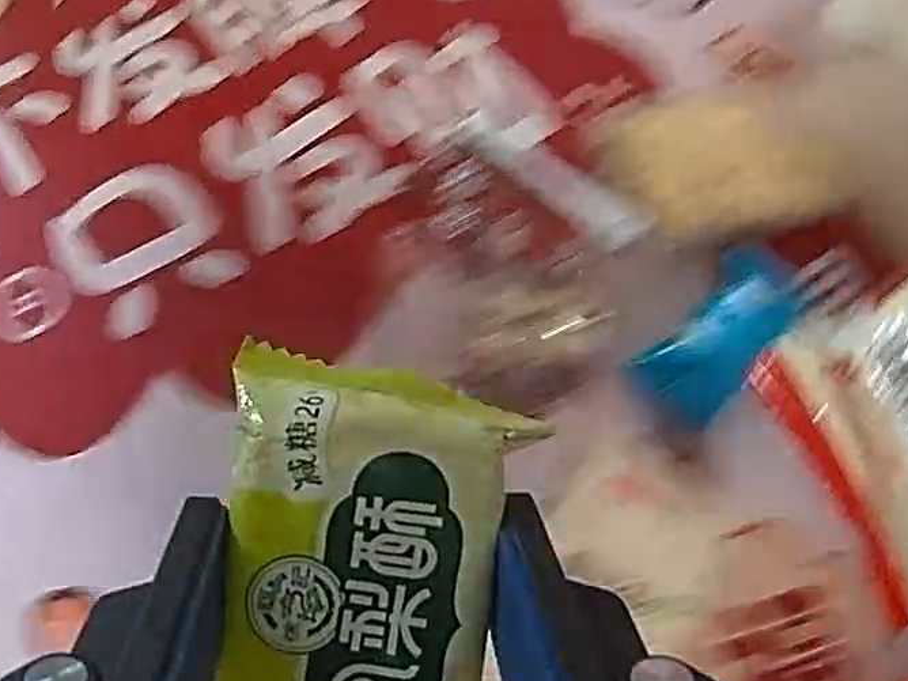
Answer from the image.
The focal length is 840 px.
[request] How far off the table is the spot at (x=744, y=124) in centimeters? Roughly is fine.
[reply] It's 3cm up.
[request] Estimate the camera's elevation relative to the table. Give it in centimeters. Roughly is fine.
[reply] It's 26cm up.
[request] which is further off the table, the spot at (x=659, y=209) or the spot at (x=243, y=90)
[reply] It's the spot at (x=659, y=209).
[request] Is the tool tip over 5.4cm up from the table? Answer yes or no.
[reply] yes
